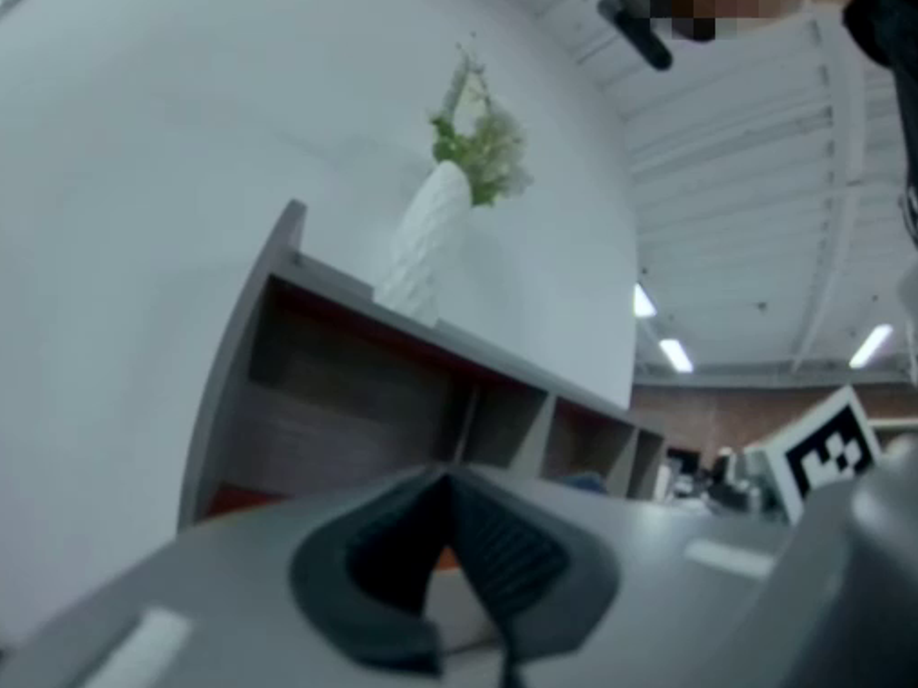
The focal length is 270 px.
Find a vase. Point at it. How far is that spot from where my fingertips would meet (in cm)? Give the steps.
Where the fingertips would meet: pixel (461, 456), depth ≈ 11.0 cm
Vase: pixel (430, 232), depth ≈ 24.2 cm
Ahead = object depth - fingertip depth = 24.2 - 11.0 = 13.2 cm
Right of the fingertips ≈ -2.0 cm
Down from the fingertips ≈ -14.4 cm
Total distance = sqrt(ahead^2 + right^2 + down^2) = sqrt(13.2^2 + (-2.0)^2 + (-14.4)^2) = 19.6 cm
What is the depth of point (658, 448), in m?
0.564
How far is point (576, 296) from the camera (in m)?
0.599
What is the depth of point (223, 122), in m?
0.236
